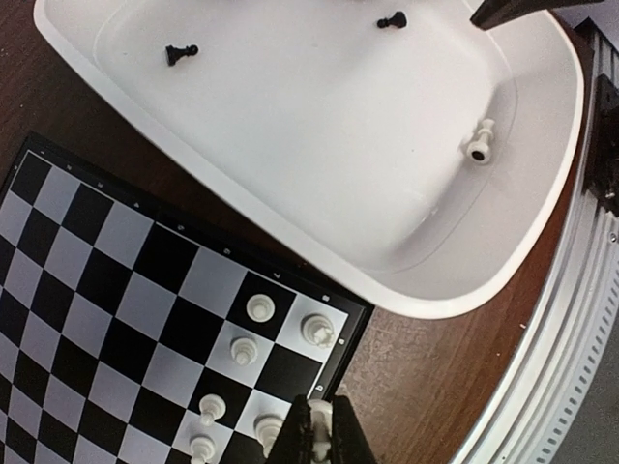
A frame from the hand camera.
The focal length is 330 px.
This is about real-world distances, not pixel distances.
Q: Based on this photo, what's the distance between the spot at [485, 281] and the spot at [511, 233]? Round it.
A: around 4 cm
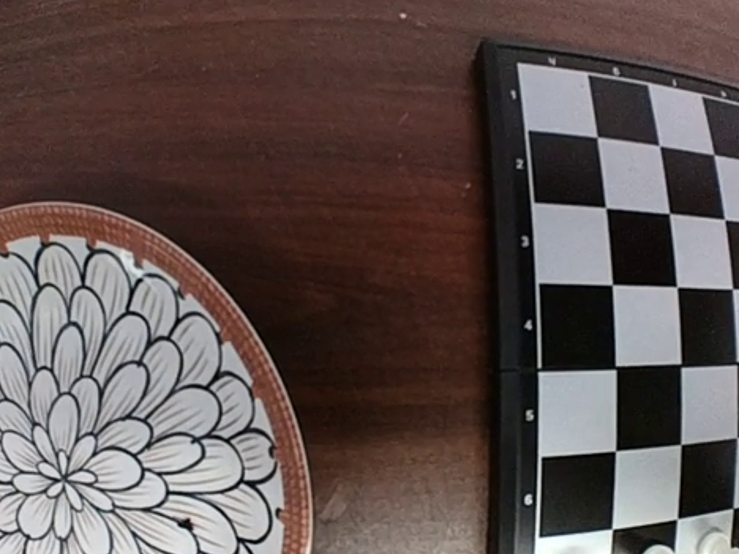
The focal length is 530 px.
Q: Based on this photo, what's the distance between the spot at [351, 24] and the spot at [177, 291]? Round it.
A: around 15 cm
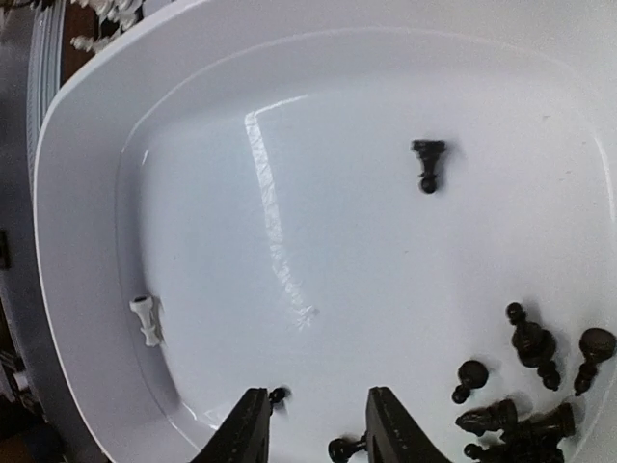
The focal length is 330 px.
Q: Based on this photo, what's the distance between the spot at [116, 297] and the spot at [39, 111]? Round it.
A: around 33 cm
